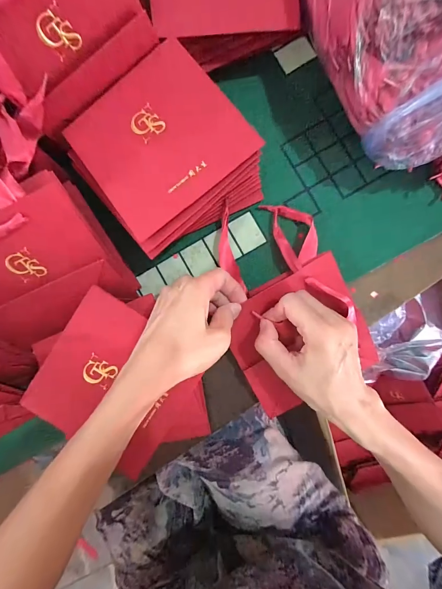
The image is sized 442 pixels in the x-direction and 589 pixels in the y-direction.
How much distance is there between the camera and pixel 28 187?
251 mm

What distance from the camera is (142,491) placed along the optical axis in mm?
351

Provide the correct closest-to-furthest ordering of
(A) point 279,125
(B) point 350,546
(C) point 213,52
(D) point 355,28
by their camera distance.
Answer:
(D) point 355,28
(C) point 213,52
(A) point 279,125
(B) point 350,546

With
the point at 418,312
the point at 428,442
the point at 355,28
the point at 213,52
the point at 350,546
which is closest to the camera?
the point at 355,28

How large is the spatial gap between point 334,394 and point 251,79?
34.3cm

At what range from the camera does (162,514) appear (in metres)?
0.388

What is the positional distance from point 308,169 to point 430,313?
0.484m

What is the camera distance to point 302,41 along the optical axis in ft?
1.008

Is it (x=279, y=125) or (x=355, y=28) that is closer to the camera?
(x=355, y=28)

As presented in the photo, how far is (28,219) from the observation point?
0.795 ft

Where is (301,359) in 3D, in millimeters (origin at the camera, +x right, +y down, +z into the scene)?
(73, 59, 256)

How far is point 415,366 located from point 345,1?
0.636 metres

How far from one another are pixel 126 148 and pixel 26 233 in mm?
117

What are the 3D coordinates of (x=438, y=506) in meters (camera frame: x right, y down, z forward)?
(0.195, 0.190, 0.253)

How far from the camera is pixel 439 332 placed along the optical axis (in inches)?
23.67

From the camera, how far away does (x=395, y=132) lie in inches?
9.60

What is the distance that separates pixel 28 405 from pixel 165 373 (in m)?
0.173

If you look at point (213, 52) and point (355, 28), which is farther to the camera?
point (213, 52)

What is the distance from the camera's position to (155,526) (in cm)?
38.0

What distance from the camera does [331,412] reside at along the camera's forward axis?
245 mm

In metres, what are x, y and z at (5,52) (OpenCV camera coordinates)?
(-0.171, -0.191, 0.224)

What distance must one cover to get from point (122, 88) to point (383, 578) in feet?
2.122

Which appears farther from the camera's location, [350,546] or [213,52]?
[350,546]
